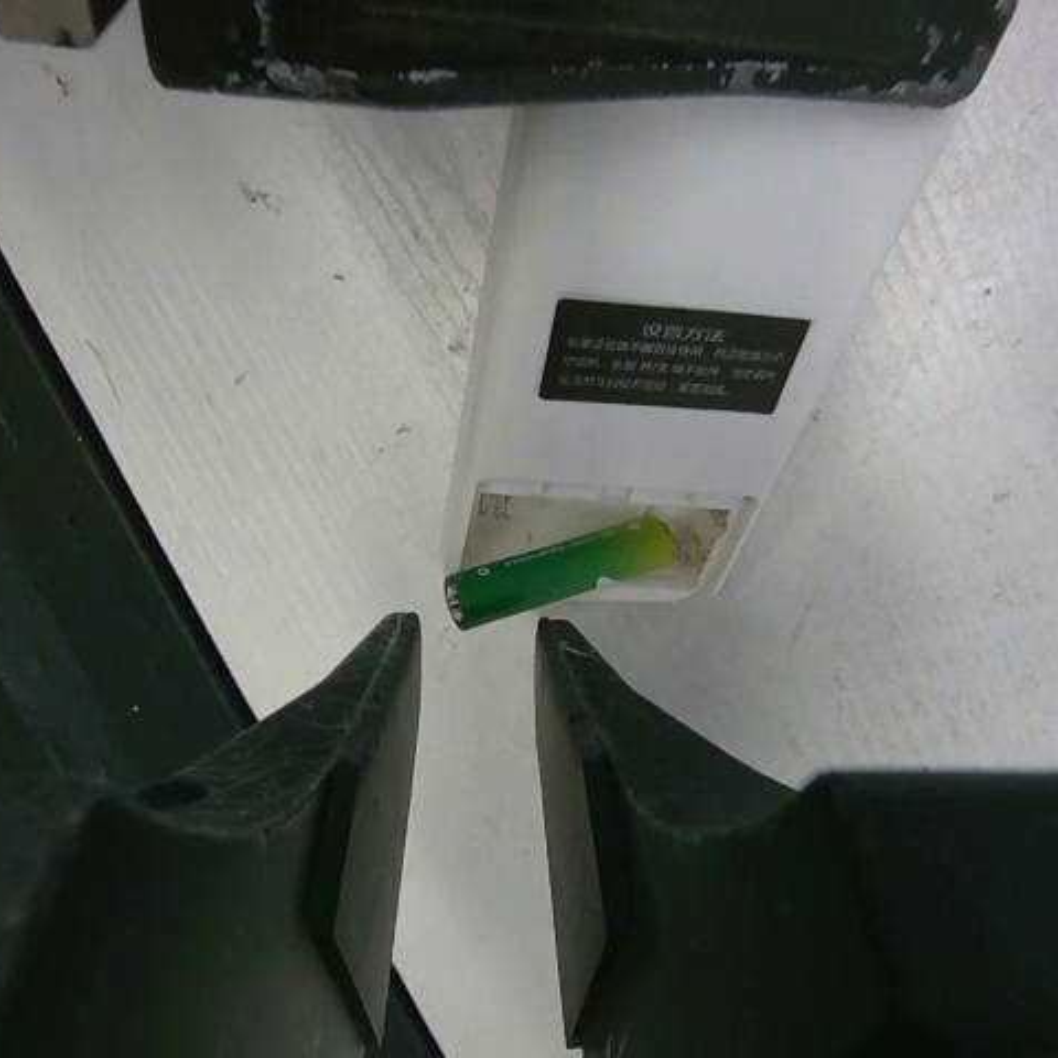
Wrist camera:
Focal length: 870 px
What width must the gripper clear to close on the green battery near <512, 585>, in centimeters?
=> 1.0 centimeters
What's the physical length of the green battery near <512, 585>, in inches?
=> 1.7 inches
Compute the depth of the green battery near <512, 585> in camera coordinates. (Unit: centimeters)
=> 15.6 centimeters
